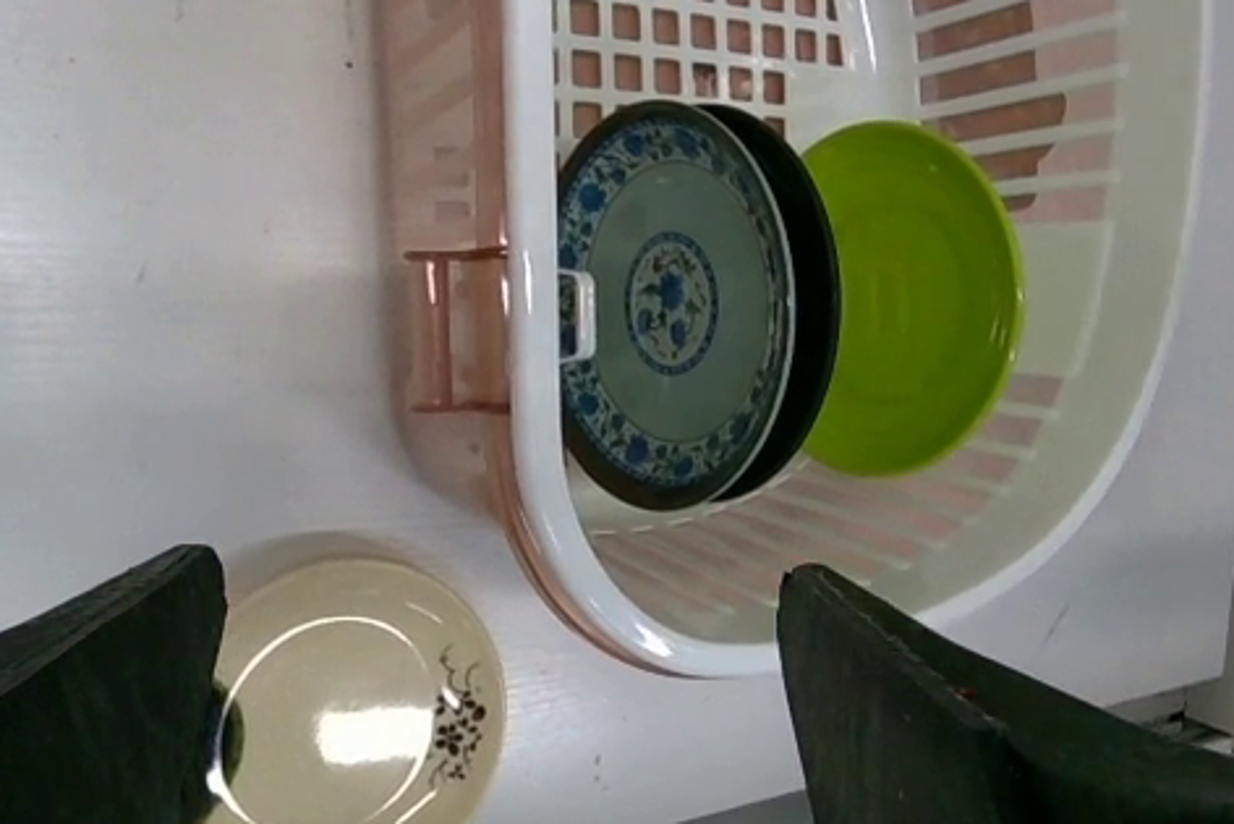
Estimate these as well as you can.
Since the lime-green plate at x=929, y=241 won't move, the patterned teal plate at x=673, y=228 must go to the right in the image to meet it.
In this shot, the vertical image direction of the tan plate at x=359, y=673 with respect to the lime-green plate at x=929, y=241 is down.
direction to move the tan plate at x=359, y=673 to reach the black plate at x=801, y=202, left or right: right
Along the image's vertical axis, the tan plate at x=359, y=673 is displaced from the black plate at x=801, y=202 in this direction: down.
